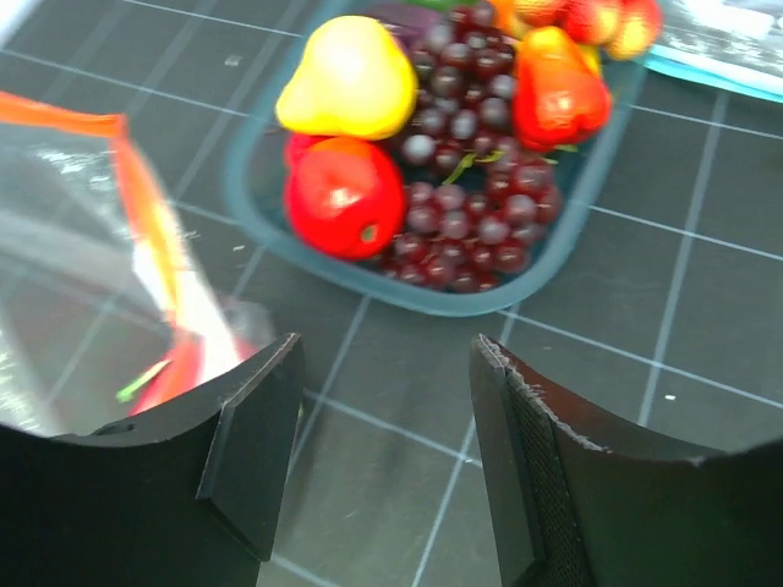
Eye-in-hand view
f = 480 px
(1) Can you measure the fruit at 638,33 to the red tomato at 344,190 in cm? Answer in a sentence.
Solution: The actual distance between the fruit at 638,33 and the red tomato at 344,190 is close to 22.0 cm.
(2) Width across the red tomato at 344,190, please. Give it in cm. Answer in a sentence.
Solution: From the image, the width of the red tomato at 344,190 is estimated at 7.8 cm.
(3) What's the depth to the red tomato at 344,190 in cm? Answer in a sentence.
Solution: The red tomato at 344,190 appears at a camera distance of 29.1 cm.
